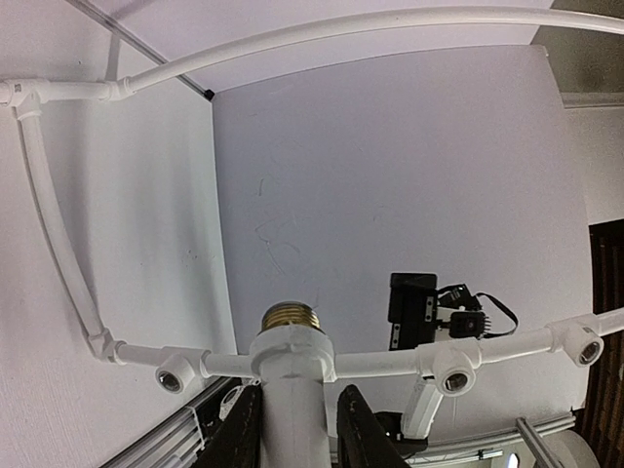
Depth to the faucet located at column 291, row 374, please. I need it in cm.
Looks like 9.0 cm.

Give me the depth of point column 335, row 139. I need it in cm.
It's roughly 80.5 cm from the lens.

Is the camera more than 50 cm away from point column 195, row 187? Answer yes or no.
yes

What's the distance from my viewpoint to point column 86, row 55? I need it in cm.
About 40.6 cm from the camera.

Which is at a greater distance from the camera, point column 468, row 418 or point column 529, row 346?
That's point column 468, row 418.

